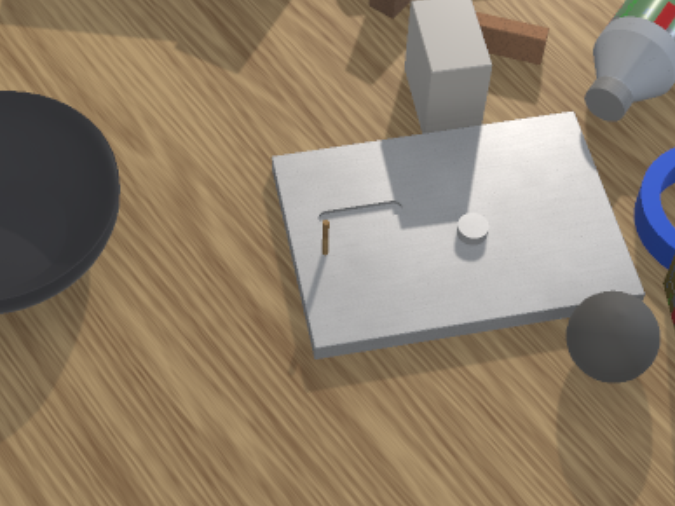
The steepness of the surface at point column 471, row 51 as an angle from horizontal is 0 degrees.
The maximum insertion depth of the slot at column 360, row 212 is 0.3cm.
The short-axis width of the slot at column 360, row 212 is 1.2cm.
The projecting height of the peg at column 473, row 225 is 0.8cm.
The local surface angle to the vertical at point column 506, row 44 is 0 degrees.
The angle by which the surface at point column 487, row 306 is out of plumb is 90 degrees.
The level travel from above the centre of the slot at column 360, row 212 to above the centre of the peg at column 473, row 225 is 7.5cm.
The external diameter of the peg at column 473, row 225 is 2.0cm.
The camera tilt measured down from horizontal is 57 degrees.
